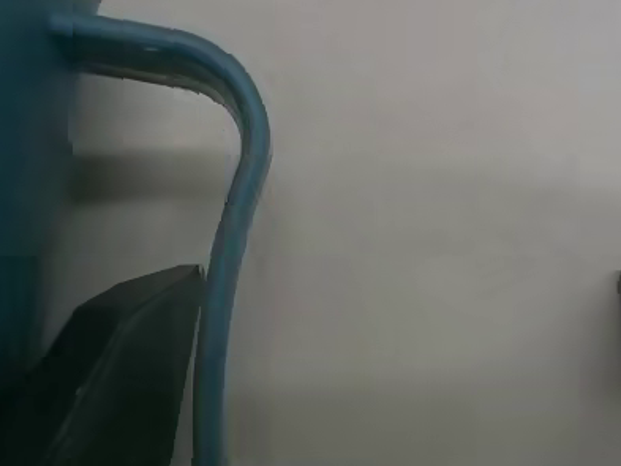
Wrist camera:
1. Is the spot at (x=571, y=395) nearer to the camera than the spot at (x=103, y=308), or the other way round?
The spot at (x=103, y=308) is closest.
2. how far is the spot at (x=571, y=395) from the spot at (x=590, y=100) in real life
(in m)
0.050 m
3. How far away does the spot at (x=590, y=100) sit from the point where this was shot, in m?
It's 0.101 m away.
4. Can you tell how far the spot at (x=495, y=86) is from the camera, in m?
Looks like 0.104 m.
5. Say the depth of the spot at (x=557, y=270). (in m)
Roughly 0.100 m.
6. How far back from the lens is the spot at (x=474, y=229), in m?
About 0.103 m from the camera.
7. Tell me the distance from the viewpoint to the spot at (x=605, y=198). (in m)
Close to 0.099 m.
